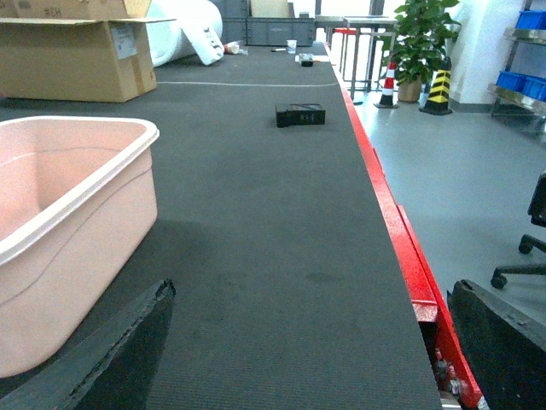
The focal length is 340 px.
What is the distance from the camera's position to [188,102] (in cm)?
118.0

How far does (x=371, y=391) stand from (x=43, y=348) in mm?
286

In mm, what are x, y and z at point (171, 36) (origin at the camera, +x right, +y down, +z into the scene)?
(-551, -915, 1766)

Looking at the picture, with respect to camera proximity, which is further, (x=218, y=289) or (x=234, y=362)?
(x=218, y=289)

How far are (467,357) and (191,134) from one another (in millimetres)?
878

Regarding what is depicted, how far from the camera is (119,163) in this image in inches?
13.78

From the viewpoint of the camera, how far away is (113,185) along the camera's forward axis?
1.198 feet

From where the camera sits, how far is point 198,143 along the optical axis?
0.831 metres

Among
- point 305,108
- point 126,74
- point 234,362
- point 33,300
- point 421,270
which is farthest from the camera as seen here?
point 126,74

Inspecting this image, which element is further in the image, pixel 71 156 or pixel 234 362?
pixel 71 156

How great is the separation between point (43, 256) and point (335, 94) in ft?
3.889

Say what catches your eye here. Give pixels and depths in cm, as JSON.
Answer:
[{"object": "box", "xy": [80, 193], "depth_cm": 29.5}]

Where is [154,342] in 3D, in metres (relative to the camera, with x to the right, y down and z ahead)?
(-0.033, 0.034, 0.092)

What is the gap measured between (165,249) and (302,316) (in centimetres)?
21.1

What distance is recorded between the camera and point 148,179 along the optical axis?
0.452 metres

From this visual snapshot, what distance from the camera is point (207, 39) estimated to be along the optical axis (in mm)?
1908

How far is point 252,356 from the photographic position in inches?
12.80

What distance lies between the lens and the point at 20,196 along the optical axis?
48.8 cm
